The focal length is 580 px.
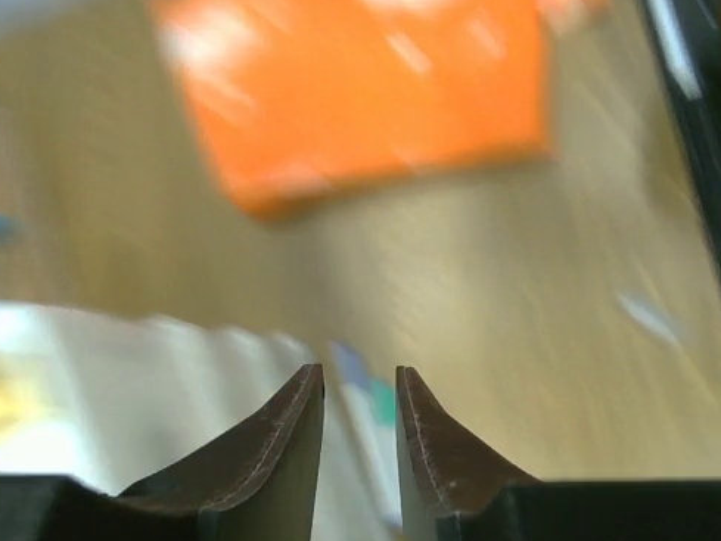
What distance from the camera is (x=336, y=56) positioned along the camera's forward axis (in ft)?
1.314

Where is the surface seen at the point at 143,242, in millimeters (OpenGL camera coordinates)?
(-170, 22, -461)

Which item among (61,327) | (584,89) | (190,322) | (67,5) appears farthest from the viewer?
(67,5)

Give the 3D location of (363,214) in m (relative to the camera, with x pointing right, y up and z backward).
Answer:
(0.002, 0.039, -0.407)

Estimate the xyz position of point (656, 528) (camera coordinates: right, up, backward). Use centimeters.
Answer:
(1.7, -1.4, -3.1)

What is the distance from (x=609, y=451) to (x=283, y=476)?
0.987 ft

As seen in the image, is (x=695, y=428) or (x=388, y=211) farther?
(x=388, y=211)

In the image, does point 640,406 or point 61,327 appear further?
point 640,406

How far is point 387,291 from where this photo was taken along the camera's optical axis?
392 millimetres

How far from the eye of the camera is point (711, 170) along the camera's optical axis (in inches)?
13.34

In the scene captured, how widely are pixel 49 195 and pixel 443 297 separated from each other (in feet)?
1.142

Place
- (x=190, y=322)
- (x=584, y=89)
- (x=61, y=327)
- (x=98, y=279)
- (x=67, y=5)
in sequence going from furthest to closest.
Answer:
(x=67, y=5), (x=98, y=279), (x=190, y=322), (x=584, y=89), (x=61, y=327)

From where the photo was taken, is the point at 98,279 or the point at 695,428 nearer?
the point at 695,428

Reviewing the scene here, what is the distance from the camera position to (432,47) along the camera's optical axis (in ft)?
1.266

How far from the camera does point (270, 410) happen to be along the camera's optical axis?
110 mm

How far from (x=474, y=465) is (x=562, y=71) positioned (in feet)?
1.170

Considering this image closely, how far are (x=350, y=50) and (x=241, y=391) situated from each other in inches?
9.53

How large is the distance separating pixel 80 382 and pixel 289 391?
0.351 feet

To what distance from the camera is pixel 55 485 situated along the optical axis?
0.118 ft

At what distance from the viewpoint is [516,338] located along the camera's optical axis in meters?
0.361

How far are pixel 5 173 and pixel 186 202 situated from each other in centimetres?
16.0

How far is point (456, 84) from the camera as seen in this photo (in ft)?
1.245

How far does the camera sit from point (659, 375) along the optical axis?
1.086 feet
